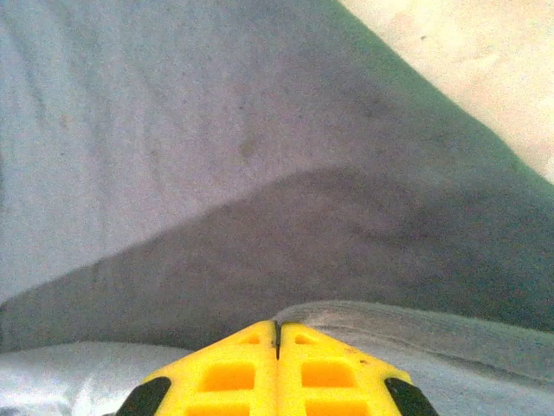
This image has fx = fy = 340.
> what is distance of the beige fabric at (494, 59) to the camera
126 mm.
